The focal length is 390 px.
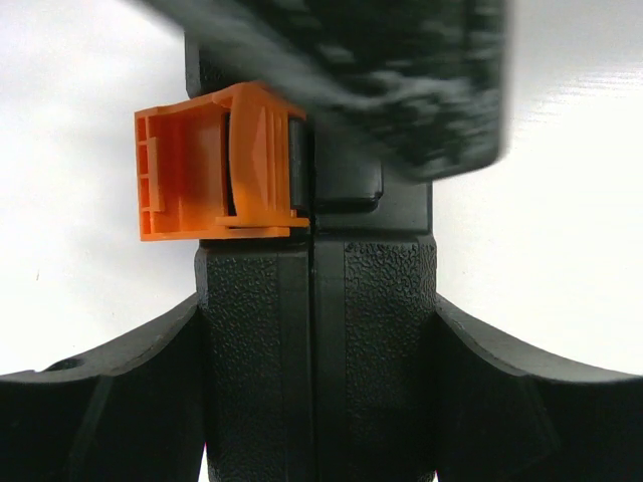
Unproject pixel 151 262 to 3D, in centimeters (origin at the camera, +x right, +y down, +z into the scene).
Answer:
(-14.0, 1.5, 31.6)

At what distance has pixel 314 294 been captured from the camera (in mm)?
114

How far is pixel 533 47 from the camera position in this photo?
0.199m

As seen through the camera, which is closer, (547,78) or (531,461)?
(531,461)

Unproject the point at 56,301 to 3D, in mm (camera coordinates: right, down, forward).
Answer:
(-253, 54, 366)

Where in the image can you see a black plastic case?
(372, 301)

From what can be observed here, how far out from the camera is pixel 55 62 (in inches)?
14.06

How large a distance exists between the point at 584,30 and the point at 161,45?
28.4cm

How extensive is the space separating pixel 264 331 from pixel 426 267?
5.0 cm

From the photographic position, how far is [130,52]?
12.53 inches

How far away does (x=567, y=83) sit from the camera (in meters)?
0.194

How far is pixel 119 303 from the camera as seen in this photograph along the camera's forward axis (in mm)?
333

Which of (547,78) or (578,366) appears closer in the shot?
(578,366)

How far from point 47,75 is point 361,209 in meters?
0.393

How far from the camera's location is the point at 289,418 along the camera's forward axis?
11.3 centimetres

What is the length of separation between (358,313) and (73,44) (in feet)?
1.262

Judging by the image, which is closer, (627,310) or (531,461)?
(531,461)

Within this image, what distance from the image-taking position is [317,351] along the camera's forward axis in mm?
113
